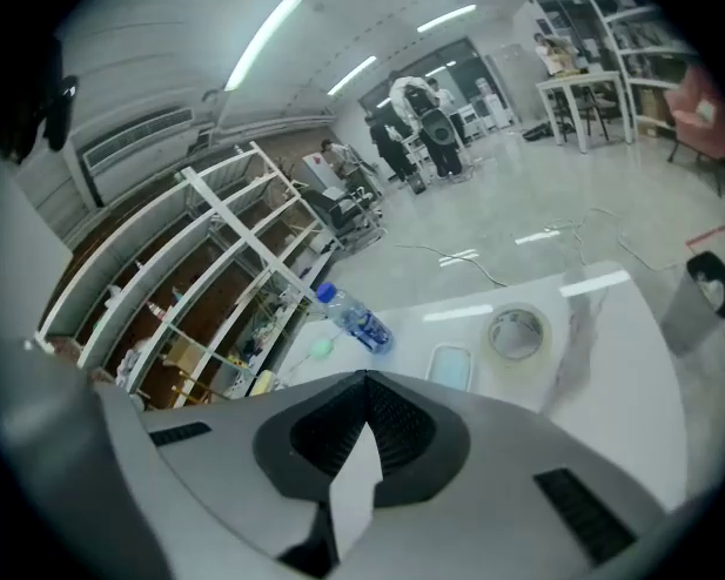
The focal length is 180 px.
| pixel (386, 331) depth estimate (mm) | 391 |
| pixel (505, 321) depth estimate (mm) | 246 |
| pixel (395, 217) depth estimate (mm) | 2304 |
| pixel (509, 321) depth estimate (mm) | 244 |
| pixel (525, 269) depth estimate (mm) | 695 |
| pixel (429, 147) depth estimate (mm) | 1920 |
